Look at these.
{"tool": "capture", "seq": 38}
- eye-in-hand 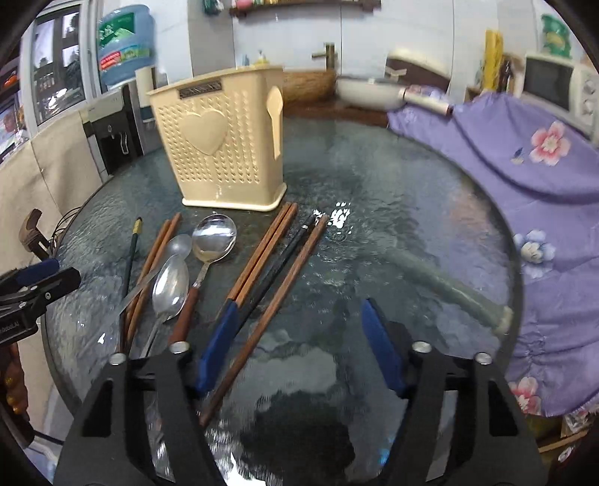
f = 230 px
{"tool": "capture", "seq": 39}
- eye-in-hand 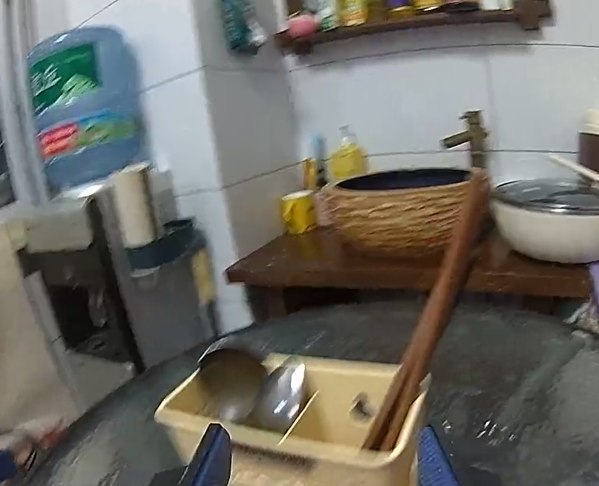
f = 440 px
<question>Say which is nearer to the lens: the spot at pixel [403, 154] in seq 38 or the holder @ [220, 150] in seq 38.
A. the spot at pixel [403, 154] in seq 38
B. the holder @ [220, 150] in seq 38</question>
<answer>B. the holder @ [220, 150] in seq 38</answer>
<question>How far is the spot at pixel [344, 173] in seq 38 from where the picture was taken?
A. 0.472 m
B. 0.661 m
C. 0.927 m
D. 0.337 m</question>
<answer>D. 0.337 m</answer>
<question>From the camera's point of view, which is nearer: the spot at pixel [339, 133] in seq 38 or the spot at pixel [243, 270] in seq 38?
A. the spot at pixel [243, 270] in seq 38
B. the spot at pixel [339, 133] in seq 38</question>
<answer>A. the spot at pixel [243, 270] in seq 38</answer>
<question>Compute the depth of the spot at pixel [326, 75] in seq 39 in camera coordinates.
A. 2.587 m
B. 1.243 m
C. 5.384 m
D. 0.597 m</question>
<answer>B. 1.243 m</answer>
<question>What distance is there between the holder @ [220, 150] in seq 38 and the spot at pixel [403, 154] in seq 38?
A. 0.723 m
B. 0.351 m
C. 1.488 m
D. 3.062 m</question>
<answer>B. 0.351 m</answer>
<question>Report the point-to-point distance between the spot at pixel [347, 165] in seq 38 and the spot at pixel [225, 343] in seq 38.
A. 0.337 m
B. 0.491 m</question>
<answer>A. 0.337 m</answer>
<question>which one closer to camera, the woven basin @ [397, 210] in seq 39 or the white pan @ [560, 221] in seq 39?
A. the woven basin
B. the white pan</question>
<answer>B. the white pan</answer>
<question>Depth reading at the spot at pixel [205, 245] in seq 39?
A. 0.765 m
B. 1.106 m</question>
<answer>B. 1.106 m</answer>
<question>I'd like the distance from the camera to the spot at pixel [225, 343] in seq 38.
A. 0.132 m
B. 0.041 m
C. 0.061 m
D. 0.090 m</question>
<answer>D. 0.090 m</answer>
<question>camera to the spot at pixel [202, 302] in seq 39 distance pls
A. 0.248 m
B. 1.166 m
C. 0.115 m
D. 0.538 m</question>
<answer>B. 1.166 m</answer>
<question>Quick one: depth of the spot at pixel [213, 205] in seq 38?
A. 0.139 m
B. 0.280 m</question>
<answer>B. 0.280 m</answer>
